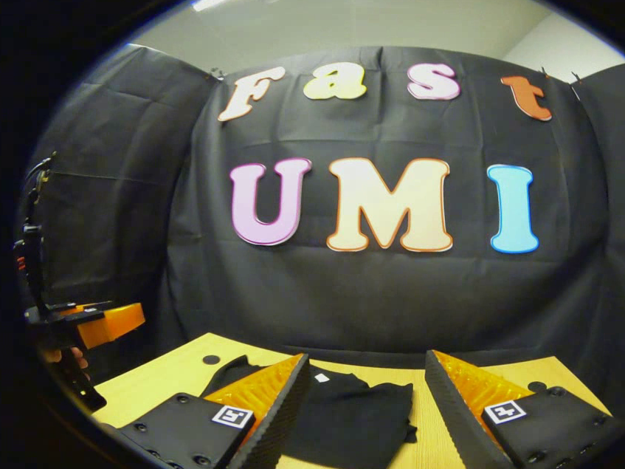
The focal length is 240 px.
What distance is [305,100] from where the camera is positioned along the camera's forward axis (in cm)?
75.2

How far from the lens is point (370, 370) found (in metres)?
0.485

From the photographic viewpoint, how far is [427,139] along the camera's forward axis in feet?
2.042

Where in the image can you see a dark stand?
[32,237]

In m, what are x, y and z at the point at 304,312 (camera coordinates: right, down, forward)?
(-0.029, 0.255, 0.679)

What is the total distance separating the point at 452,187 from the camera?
58.3 centimetres

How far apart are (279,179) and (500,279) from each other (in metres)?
0.728

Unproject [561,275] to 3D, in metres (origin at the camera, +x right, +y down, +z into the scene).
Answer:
(0.747, 0.109, 0.439)

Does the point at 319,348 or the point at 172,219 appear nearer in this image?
the point at 319,348

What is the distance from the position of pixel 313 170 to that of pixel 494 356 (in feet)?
2.836

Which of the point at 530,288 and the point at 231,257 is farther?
the point at 231,257

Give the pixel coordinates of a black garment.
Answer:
(345, 425)

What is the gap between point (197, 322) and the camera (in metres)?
0.793

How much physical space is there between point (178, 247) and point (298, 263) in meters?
0.501

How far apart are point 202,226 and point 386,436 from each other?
0.847m

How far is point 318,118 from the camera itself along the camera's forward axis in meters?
0.729

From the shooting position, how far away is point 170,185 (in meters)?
0.842

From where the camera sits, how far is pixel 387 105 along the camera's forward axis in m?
0.675
